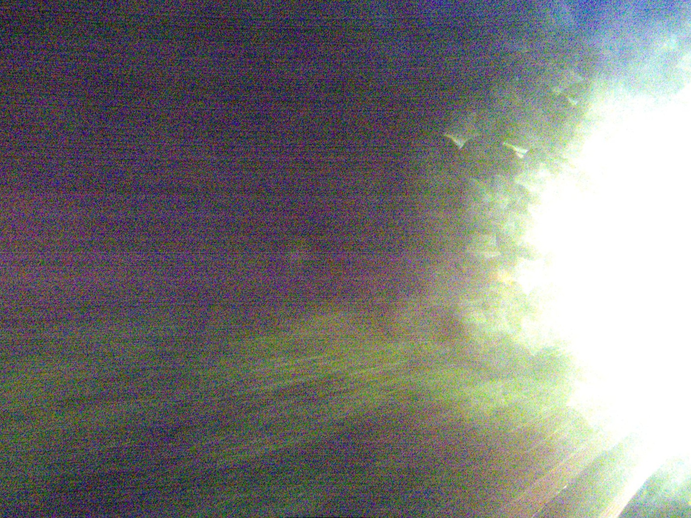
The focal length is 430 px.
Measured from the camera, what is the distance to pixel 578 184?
561 inches

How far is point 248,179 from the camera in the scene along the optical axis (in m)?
6.43

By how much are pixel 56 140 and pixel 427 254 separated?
17.3 ft

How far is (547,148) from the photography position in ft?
47.4

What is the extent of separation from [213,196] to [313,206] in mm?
1718

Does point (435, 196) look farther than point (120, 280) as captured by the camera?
Yes

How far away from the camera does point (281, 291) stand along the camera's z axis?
190 inches

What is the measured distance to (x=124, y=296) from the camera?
3659 millimetres

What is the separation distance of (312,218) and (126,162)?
2.67 metres

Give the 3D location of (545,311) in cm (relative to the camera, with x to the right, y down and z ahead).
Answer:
(378, 95, 828)

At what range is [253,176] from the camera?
6645mm

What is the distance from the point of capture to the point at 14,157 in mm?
4089

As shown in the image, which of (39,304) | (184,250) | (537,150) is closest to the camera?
(39,304)

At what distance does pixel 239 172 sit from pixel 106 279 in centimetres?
324

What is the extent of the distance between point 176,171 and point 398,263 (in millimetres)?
3530

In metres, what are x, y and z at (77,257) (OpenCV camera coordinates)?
(-2.28, -0.02, 3.55)

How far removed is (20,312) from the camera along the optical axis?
3.06 metres

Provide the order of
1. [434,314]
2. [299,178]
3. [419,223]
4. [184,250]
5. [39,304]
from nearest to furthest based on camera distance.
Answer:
[39,304] < [184,250] < [434,314] < [299,178] < [419,223]

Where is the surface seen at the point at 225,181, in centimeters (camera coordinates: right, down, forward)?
(-171, -107, 602)

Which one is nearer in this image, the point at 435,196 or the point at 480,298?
the point at 480,298

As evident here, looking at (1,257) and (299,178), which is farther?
(299,178)

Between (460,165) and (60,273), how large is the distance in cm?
907

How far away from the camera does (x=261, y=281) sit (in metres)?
4.83
